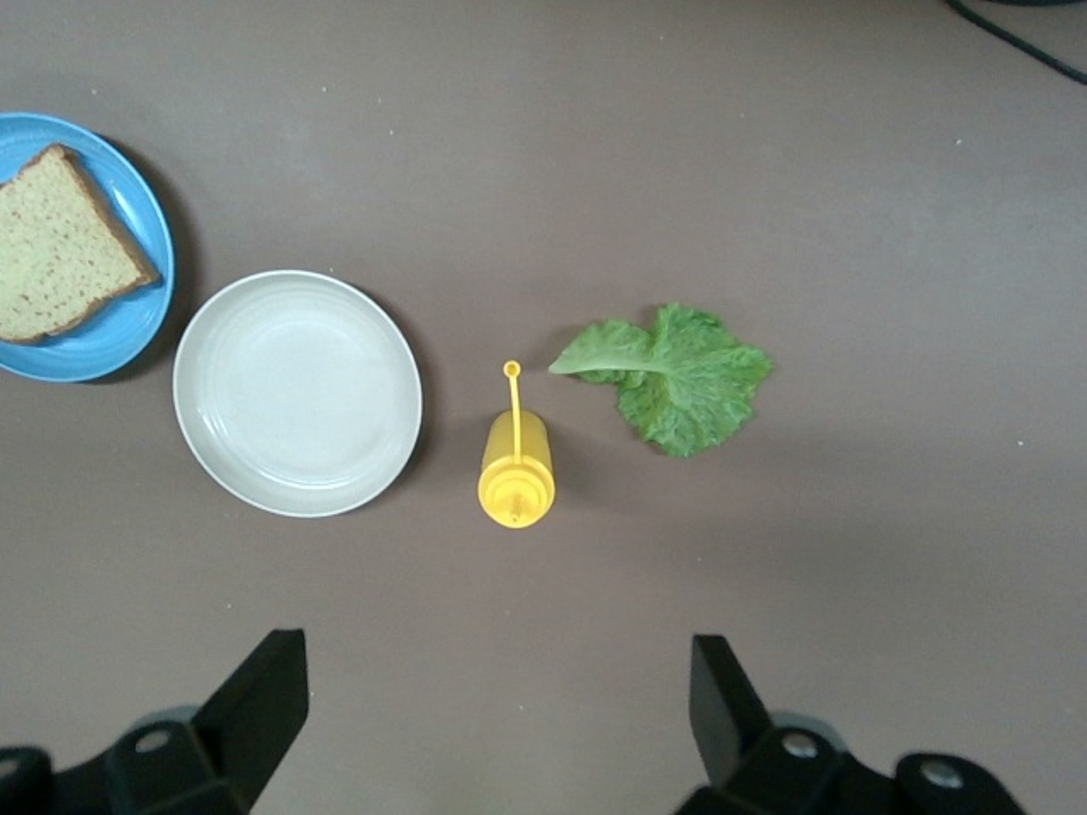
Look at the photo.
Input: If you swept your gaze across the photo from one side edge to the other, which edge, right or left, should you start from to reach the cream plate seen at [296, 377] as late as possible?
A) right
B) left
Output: A
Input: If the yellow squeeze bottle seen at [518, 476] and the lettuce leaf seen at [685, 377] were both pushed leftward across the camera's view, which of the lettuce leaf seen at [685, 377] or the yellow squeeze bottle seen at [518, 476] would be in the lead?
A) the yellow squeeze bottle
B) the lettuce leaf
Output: A
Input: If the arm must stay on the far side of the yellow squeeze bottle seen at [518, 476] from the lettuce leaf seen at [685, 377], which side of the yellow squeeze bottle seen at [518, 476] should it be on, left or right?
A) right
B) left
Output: B
